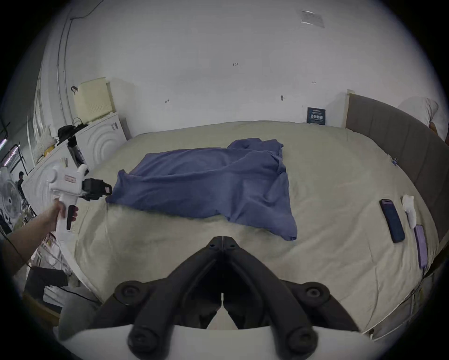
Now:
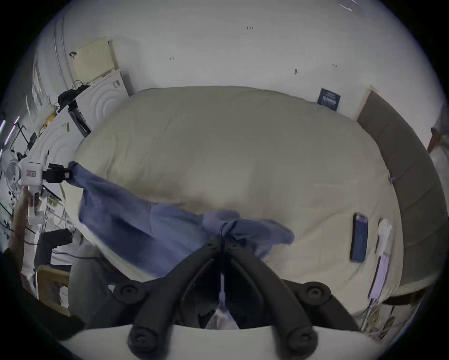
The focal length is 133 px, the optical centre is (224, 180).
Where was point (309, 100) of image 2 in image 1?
[298, 121]
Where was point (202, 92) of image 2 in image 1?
[199, 130]
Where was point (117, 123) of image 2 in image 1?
[116, 163]
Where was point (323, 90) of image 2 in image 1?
[309, 109]
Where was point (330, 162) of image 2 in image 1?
[340, 163]
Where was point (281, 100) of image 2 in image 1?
[276, 126]
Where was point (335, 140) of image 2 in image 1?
[335, 146]
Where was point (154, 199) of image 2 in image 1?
[166, 232]
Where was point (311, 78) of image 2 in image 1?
[297, 100]
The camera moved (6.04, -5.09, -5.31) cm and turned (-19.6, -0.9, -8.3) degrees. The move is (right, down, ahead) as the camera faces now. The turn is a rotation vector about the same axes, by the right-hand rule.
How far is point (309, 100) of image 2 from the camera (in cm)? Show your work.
In image 1: (298, 121)
Lens distortion: too large to triangulate
Estimated depth ≈ 76.1 cm
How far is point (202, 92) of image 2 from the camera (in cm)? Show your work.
In image 1: (199, 130)
Lens distortion: too large to triangulate
Estimated depth ≈ 75.6 cm
